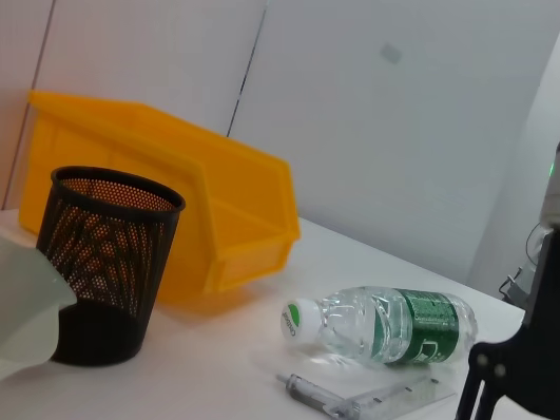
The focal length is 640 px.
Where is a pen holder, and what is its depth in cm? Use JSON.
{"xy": [101, 261], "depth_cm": 38.2}
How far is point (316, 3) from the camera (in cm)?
91.2
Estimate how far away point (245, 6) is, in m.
0.874
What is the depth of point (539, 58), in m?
0.848
